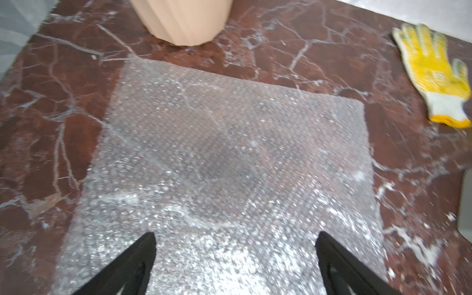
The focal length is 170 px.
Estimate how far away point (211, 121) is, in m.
0.253
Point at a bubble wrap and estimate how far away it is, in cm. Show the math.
Pixel: (231, 165)
Edges: (87, 175), (372, 176)
Size in pixels = sqrt((372 - 87)^2 + (176 - 175)^2) = 285 px
Physical size: about 41.0 cm
Depth = focal length * physical size / size in pixels = 170 * 41.0 / 285 = 24.5 cm
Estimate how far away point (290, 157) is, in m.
0.253
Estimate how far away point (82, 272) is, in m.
0.184
